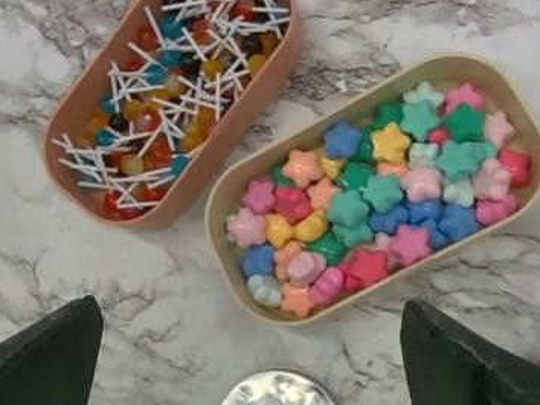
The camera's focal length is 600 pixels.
Give me the range from the camera to the spot at pixel (x=209, y=37). Use cm. Round it. Answer: 39
What's the camera's distance to the spot at pixel (x=319, y=217)? Use cm. Round it. Answer: 35
Compute the norm of the vector from the spot at pixel (x=316, y=242) to the spot at pixel (x=214, y=98). Use cm. Round it. Answer: 11
Okay, how far behind the spot at pixel (x=5, y=369) does the spot at pixel (x=214, y=98) sit? Use cm. Round it. Answer: 28
At what distance from the camera does the spot at pixel (x=84, y=197) appear? Use cm. Round it. Answer: 39
